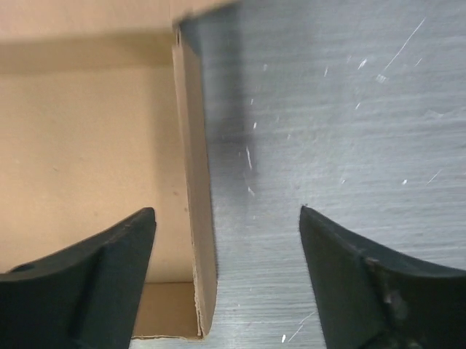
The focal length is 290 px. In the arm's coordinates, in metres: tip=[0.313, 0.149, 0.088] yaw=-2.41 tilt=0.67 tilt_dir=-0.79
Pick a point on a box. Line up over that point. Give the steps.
Box: pixel (103, 138)
Going straight down, the gripper lands at: (229, 180)
Error right in the image ≈ -0.098 m
Error up in the image ≈ 0.033 m
Image right, in the arm's axes = (cos(yaw), sin(yaw)) = (cos(-2.41), sin(-2.41)) = (-0.744, -0.668)
Image up, in the arm's axes = (-sin(yaw), cos(yaw)) = (0.668, -0.744)
Move = error right × image right + error up × image up = -0.098 × (-0.744, -0.668) + 0.033 × (0.668, -0.744) = (0.095, 0.041) m
Target = tip + move = (0.313, 0.149) + (0.095, 0.041) = (0.408, 0.190) m
Distance to move = √(0.095² + 0.041²) = 0.103 m
Lined up before moving (within 0.02 m)? 0.103 ≥ 0.02, so no
